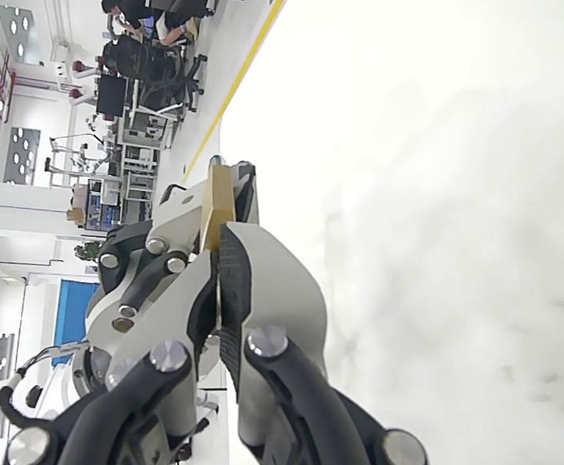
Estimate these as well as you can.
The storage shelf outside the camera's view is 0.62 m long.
- How far does the camera sit from the surface at (247, 370)? [centimeters] Number only.
= 8.5
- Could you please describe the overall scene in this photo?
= The view looks along robotic gripper fingers beside a large, bright white surface. The image appears to be turned on its side, with a workshop or lab in the background. Equipment, chairs and at least one person can be seen there, along with a yellow line on the floor.
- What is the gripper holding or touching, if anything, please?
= A tan, block-like object
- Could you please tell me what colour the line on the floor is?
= The line on the floor is yellow.
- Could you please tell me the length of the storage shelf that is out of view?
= 0.62 m
